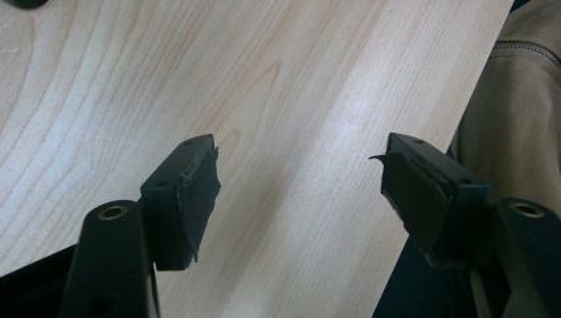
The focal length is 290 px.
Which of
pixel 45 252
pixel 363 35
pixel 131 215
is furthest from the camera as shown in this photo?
pixel 363 35

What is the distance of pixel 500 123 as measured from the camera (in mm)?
216

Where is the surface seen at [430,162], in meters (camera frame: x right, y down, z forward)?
(0.041, 0.001, 0.078)

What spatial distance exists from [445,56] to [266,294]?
19.6 cm

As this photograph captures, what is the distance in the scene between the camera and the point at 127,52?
158mm

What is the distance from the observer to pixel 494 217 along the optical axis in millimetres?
64

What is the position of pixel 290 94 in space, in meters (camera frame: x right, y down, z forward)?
(0.007, -0.039, 0.175)

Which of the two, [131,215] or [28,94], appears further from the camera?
[28,94]

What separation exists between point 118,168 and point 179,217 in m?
0.103

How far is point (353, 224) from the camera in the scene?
0.178 metres

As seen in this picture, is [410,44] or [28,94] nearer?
[28,94]

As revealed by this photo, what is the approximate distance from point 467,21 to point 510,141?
92 mm

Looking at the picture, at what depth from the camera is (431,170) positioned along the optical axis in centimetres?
7.6

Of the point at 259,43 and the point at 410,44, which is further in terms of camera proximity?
the point at 410,44

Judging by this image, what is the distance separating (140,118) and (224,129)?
0.150ft

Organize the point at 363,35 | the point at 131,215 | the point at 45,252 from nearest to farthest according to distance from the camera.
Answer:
the point at 131,215, the point at 45,252, the point at 363,35

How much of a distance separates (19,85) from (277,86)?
136 mm

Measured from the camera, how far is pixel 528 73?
0.721 feet

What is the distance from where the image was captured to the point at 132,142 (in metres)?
0.156

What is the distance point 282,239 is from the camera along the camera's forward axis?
169 mm

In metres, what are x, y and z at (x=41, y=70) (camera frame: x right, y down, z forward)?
(-0.125, -0.046, 0.150)

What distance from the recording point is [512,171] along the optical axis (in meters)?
0.203

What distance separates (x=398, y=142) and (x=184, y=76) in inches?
4.85
